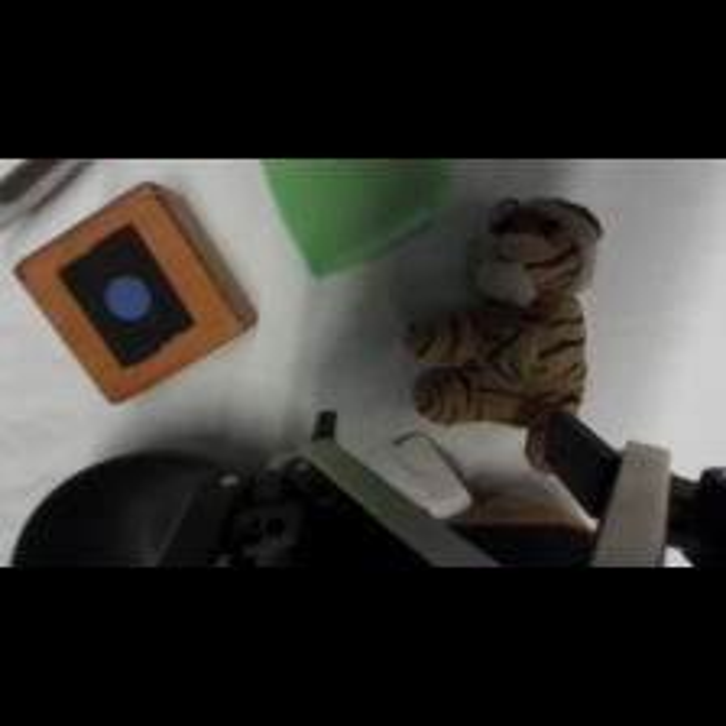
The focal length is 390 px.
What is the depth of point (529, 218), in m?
0.197
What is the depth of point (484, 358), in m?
0.220
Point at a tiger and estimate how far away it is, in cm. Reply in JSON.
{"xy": [516, 358], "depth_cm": 20.4}
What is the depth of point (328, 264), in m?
0.221
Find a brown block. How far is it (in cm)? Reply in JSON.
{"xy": [199, 306], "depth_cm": 20.8}
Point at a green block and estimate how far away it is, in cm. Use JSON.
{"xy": [338, 215], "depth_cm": 20.6}
